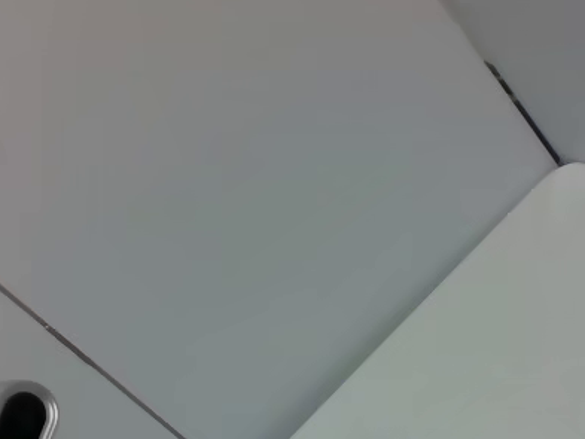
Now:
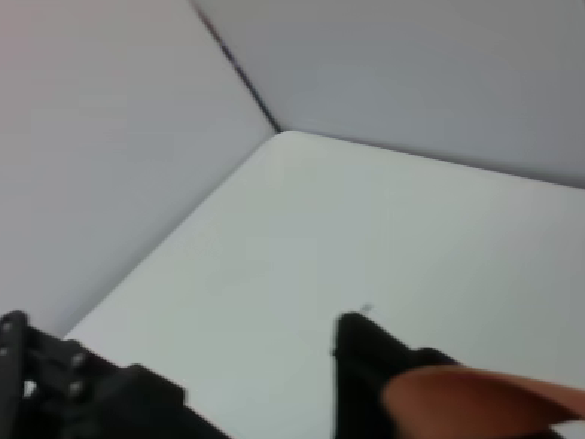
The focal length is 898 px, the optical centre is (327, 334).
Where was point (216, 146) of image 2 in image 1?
[493, 184]
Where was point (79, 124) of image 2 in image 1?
[361, 172]
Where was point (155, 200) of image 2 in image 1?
[432, 241]
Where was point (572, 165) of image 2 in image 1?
out of view
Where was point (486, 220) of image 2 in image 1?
out of view
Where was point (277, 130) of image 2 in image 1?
[558, 162]
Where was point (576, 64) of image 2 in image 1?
out of view
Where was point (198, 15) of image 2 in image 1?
[478, 53]
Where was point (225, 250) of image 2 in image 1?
[506, 293]
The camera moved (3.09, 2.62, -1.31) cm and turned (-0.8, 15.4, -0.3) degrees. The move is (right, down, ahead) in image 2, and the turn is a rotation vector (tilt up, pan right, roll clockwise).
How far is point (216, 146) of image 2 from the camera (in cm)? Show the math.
Same point in image 1: (493, 184)
Lens distortion: small
Without the rotation = (493, 184) rotated by (0.8, -15.4, 0.3) degrees = (250, 173)
Shift in x = 250 - 216 = 34 px
Pixels from centre = 250 - 327 = -77 px
Depth = (focal length * move right - pixels from centre * move ahead) / shift = (898 * 3.09 - (-77) * (-1.31)) / 34 = (2774.82 - 100.87) / 34 = 2673.95 / 34 = 78.6 cm
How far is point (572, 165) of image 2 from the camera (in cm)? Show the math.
Same point in image 1: out of view, so can't triangulate
Estimated depth: about 55.3 cm
